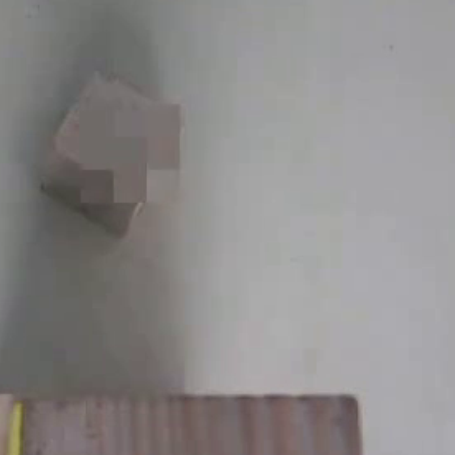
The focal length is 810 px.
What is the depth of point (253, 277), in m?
0.35
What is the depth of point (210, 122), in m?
0.36
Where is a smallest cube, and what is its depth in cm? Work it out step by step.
Location: (112, 160)
Edge pixels: (89, 216), (147, 99)
Size in pixels = sqrt((147 - 89)^2 + (216 - 99)^2) = 131 px
True size ≈ 5.2 cm
Distance from the camera = focal length * true size / size in pixels = 810 * 5.2 / 131 = 32.2 cm
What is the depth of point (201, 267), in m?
0.35
